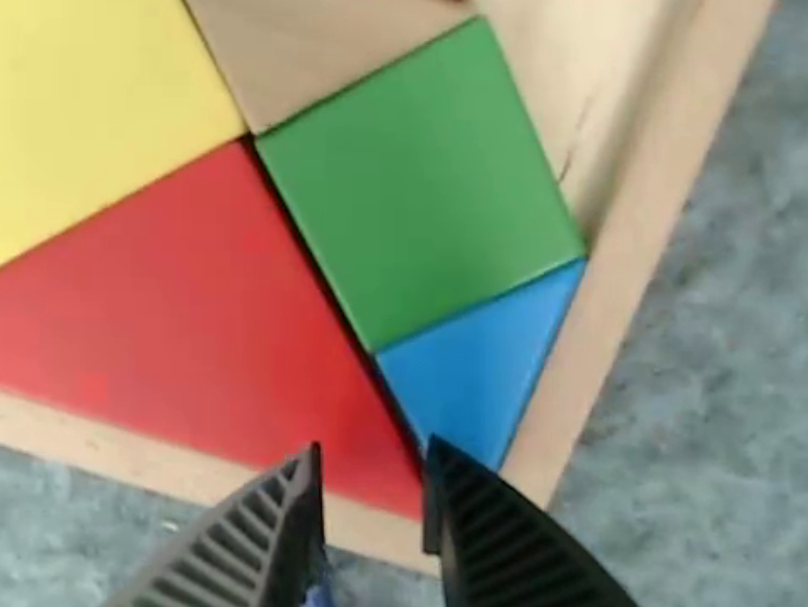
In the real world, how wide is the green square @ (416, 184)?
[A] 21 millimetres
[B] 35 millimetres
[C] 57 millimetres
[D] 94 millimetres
B
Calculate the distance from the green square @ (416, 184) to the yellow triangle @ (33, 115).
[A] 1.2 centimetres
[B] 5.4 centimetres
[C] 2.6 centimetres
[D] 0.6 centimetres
B
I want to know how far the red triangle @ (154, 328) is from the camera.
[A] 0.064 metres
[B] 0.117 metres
B
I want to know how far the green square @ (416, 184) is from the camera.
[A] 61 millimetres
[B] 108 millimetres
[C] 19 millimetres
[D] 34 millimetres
B
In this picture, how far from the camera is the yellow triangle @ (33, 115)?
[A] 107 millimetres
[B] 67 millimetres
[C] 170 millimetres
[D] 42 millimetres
A
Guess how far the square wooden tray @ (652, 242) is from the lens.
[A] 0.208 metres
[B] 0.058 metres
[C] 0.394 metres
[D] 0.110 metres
D
